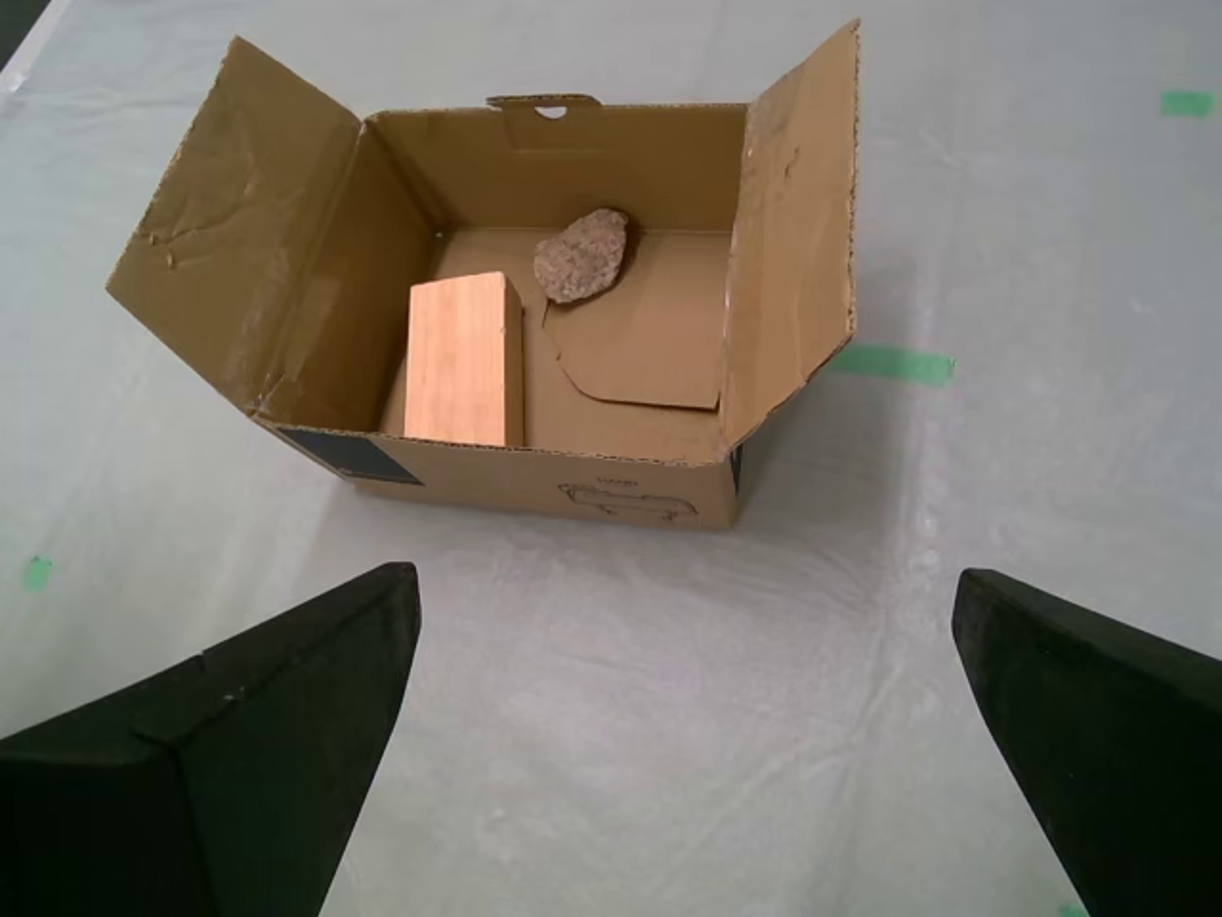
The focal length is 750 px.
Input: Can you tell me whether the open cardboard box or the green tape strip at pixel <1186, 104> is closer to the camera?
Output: The open cardboard box.
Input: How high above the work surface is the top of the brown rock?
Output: 2.8 centimetres.
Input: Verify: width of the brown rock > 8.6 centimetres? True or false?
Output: False.
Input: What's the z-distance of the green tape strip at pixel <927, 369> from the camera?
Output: 40.4 centimetres.
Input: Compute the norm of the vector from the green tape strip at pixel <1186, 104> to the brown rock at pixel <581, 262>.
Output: 37.8 centimetres.
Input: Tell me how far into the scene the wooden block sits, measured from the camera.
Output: 41.7 centimetres.
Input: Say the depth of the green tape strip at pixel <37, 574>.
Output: 46.7 centimetres.
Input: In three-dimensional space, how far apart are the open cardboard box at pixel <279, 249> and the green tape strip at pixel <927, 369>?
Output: 34.6 centimetres.
